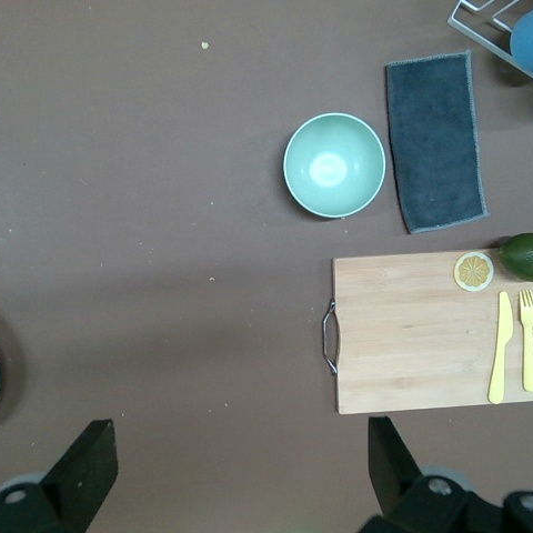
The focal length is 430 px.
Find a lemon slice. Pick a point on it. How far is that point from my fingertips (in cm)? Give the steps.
Where the fingertips would meet: pixel (242, 424), depth ≈ 16.4 cm
Lemon slice: pixel (474, 265), depth ≈ 62.2 cm
Forward = object depth - fingertip depth = 62.2 - 16.4 = 45.8 cm
Right of the fingertips ≈ 30.7 cm
Down from the fingertips ≈ -6.3 cm
Distance = √(forward² + right² + down²) = √(45.8² + 30.7² + (-6.3)²) = 55.5 cm
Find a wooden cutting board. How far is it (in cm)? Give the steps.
Position in the image: (418, 333)
Edges: (439, 252), (449, 406)
Apparent span = √((449 - 439)² + (406 - 252)²) = 154 px
True span ≈ 23.7 cm
Distance = focal length × true span / apparent span = 430 × 23.7 / 154 = 66.2 cm
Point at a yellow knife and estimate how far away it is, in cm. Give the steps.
Position in the image: (496, 388)
Edges: (496, 403), (507, 295)
Apparent span = √((507 - 496)² + (403 - 295)²) = 109 px
True span ≈ 16.7 cm
Distance = focal length × true span / apparent span = 430 × 16.7 / 109 = 65.9 cm
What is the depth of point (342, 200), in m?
0.59
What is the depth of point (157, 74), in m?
0.59
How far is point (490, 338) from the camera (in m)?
0.64
